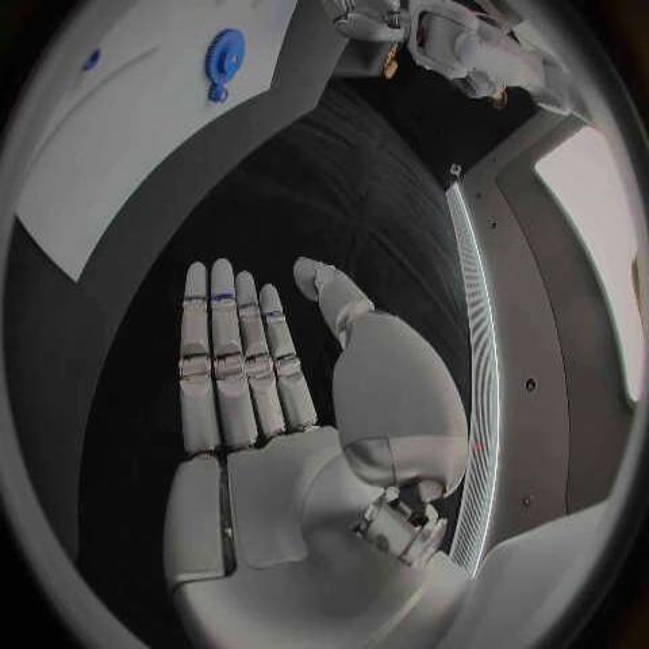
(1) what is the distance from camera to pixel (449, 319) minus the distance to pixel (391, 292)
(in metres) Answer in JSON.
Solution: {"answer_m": 0.29}
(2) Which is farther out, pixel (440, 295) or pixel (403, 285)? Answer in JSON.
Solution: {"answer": "pixel (440, 295)"}
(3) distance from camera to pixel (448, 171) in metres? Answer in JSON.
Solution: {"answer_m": 2.08}
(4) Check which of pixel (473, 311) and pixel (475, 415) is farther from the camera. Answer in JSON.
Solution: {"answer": "pixel (473, 311)"}
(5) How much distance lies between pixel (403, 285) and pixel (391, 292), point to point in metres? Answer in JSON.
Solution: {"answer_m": 0.14}
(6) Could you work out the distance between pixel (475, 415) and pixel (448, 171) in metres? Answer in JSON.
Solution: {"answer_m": 2.81}
